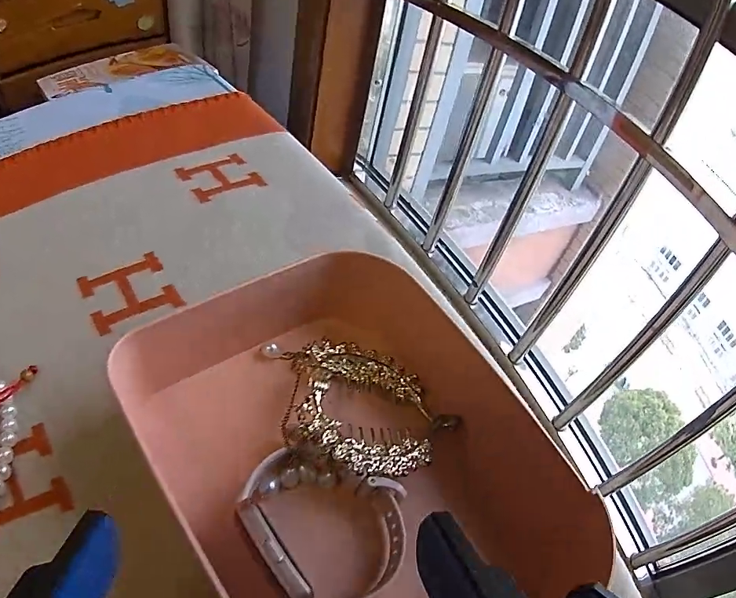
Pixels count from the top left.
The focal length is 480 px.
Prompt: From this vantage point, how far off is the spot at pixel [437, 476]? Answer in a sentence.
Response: Relative to the camera, the spot at pixel [437, 476] sits at a depth of 19.6 cm.

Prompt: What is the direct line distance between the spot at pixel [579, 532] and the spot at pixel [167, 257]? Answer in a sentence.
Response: The direct distance between the spot at pixel [579, 532] and the spot at pixel [167, 257] works out to 23.9 cm.

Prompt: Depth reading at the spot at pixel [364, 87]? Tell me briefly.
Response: The depth of the spot at pixel [364, 87] is 80.3 cm.

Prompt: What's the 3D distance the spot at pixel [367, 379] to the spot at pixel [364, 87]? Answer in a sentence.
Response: A string stretched from the spot at pixel [367, 379] to the spot at pixel [364, 87] would measure 71.7 cm.

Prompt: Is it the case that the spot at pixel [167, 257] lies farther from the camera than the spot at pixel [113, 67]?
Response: No.

